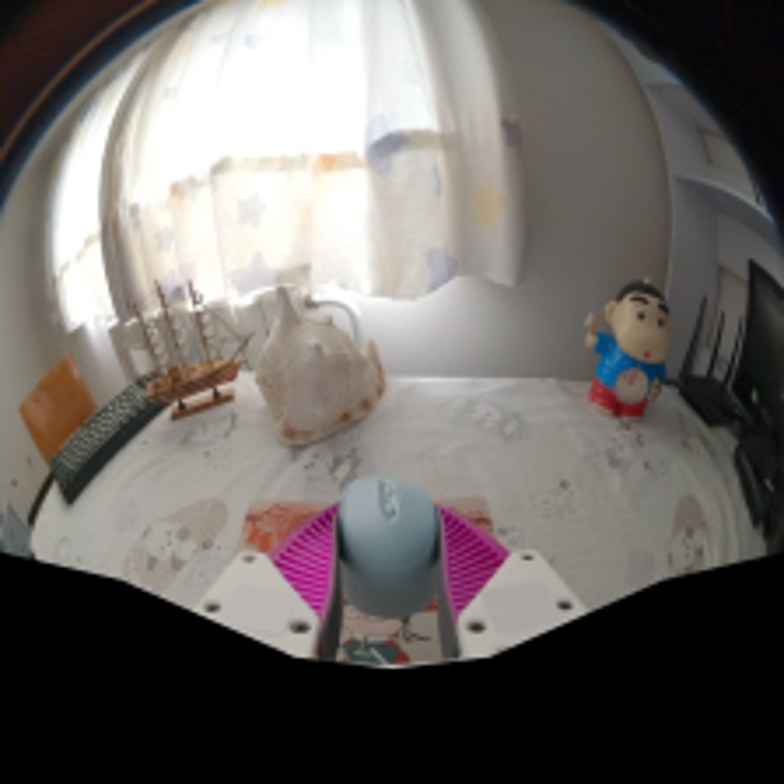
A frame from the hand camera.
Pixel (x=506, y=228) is 24.8 centimeters above the table.
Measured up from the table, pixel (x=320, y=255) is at 18.6 centimeters.
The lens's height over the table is 27.4 centimeters.
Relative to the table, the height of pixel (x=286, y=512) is 0.0 centimeters.
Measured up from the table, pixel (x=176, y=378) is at 7.7 centimeters.
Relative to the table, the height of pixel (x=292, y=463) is 0.0 centimeters.
